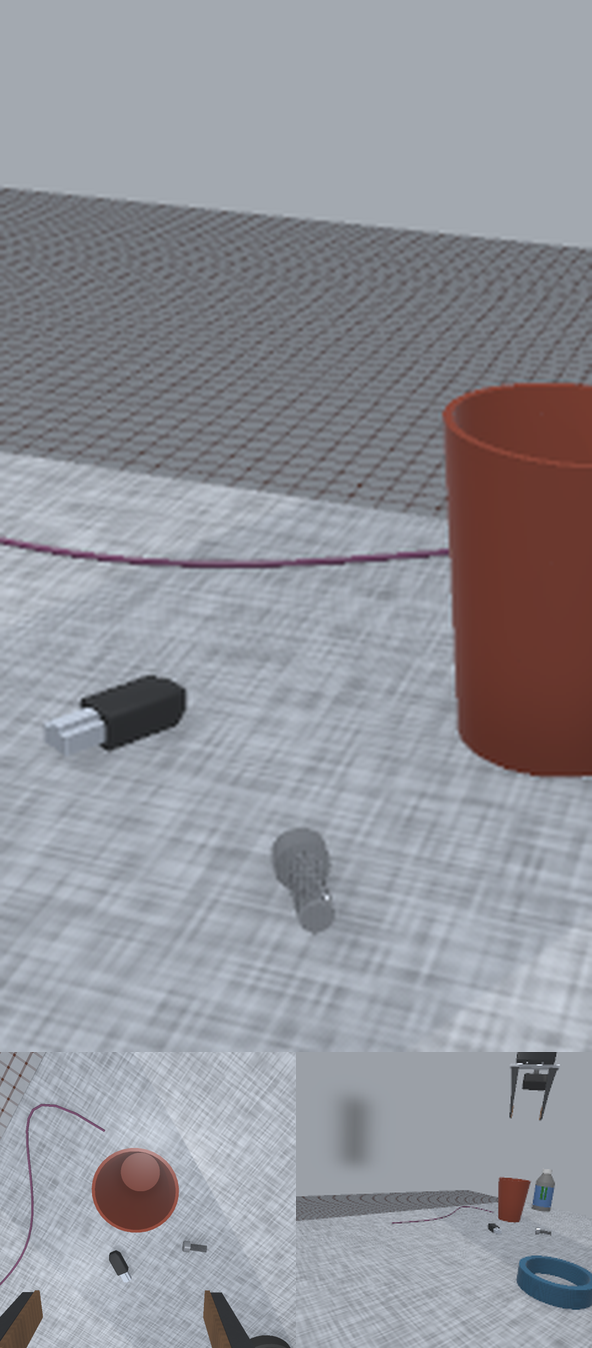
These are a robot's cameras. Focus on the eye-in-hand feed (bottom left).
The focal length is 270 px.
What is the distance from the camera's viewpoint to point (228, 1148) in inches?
13.36

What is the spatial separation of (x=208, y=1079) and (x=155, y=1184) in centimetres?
14.1

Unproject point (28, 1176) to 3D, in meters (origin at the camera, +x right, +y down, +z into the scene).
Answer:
(-0.159, -0.032, 0.354)

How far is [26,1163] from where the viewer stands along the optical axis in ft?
1.15

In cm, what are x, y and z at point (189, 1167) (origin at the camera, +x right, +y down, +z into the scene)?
(5.4, -4.1, 34.7)

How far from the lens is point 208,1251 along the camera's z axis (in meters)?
0.38

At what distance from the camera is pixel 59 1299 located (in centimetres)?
40.6

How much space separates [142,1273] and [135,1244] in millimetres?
48

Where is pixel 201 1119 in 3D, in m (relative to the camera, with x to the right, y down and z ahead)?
(0.066, -0.099, 0.330)

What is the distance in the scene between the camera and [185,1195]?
1.173 feet

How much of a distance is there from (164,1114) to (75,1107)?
0.11 metres

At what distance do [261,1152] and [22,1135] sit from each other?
0.997 feet

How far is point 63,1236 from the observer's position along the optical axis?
0.38 m

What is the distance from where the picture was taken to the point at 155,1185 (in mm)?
347

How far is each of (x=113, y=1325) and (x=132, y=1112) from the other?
12.49 inches

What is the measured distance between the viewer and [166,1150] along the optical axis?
0.34 meters

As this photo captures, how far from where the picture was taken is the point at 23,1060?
3.483ft

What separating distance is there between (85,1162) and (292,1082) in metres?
0.27
